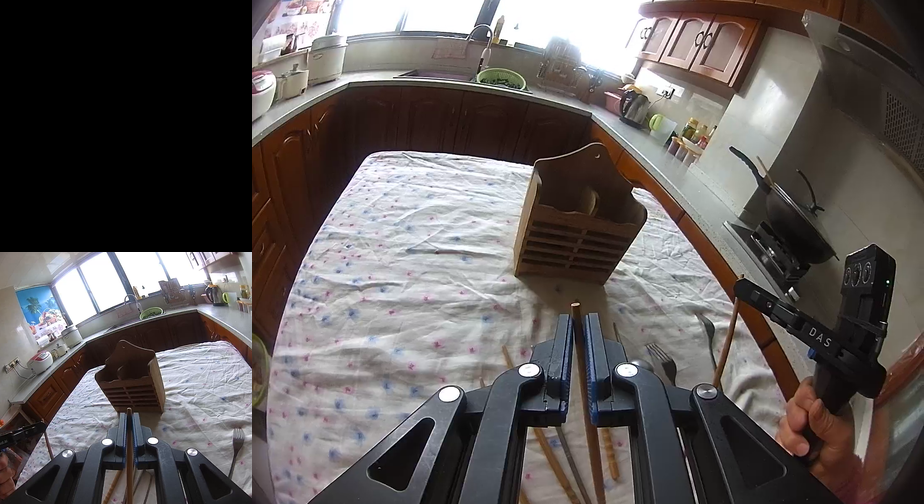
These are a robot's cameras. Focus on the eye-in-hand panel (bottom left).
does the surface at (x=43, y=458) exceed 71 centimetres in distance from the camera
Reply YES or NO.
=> NO.
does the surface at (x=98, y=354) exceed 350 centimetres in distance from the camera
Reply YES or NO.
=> NO.
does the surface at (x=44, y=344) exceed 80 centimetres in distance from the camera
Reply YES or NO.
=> YES.
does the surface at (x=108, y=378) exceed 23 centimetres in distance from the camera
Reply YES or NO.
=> YES.
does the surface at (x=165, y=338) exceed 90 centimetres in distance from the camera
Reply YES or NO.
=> YES.
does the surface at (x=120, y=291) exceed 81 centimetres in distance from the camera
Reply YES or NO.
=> YES.
